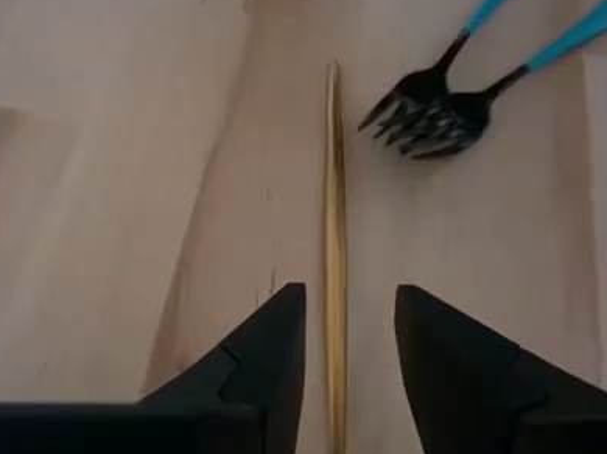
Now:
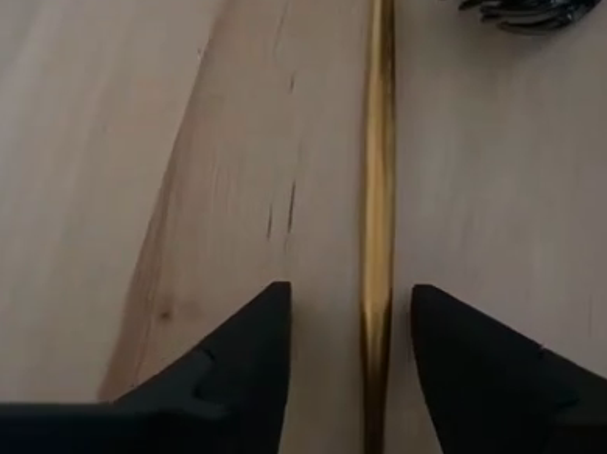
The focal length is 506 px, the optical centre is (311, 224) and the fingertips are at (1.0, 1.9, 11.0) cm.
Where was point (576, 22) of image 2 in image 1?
[467, 149]
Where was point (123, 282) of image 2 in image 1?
[148, 343]
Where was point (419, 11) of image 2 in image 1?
[358, 148]
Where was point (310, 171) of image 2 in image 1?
[285, 260]
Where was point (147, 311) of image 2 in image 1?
[166, 365]
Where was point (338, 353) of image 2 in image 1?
[309, 398]
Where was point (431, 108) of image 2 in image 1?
[369, 219]
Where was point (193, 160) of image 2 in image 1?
[199, 251]
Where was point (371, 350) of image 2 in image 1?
[333, 397]
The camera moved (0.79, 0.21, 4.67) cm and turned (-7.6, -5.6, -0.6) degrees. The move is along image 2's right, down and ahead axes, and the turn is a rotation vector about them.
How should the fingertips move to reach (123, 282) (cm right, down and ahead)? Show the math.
Match in image 1: (148, 343)
Lens distortion: small
Corrected for the turn = (148, 343) rotated by (7.6, 5.6, 0.6) degrees = (203, 270)
Disparity in x = 203 - 123 = 80 px
Pixels from centre = 203 - 311 = -108 px
Depth = (focal length * move right - pixels from centre * move ahead) / disparity = (506 * 0.79 - (-108) * 4.67) / 80 = (399.74 - (-504.36)) / 80 = 904.1 / 80 = 11.3 cm
Right of the camera = (x - centre x) * depth / focal length = (123 - 311) * 11.3 / 506 = -4.2 cm
Down from the camera = (y - centre y) * depth / focal length = (282 - 224) * 11.3 / 506 = 1.3 cm
Offset = (right, down, depth) - fingertips = (-4.2, 1.3, 11.3) - (1.0, 1.9, 11.0) = (-5.2, -0.6, 0.3) cm
Would the fingertips close on that exact spot? no
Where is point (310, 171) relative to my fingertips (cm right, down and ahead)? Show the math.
Match in image 1: (285, 260)
Lens distortion: small
Corrected for the turn = (285, 260) rotated by (7.6, 5.6, 0.6) degrees = (335, 193)
Disparity in x = 335 - 310 = 25 px
Pixels from centre = 335 - 311 = 24 px
Depth = (focal length * move right - pixels from centre * move ahead) / disparity = (506 * 0.79 - 24 * 4.67) / 25 = (399.74 - 112.08) / 25 = 287.66 / 25 = 11.5 cm
Right of the camera = (x - centre x) * depth / focal length = (310 - 311) * 11.5 / 506 = 0.0 cm
Down from the camera = (y - centre y) * depth / focal length = (171 - 224) * 11.5 / 506 = -1.2 cm
Offset = (right, down, depth) - fingertips = (0.0, -1.2, 11.5) - (1.0, 1.9, 11.0) = (-1.0, -3.1, 0.5) cm
Would the fingertips close on that exact spot? no
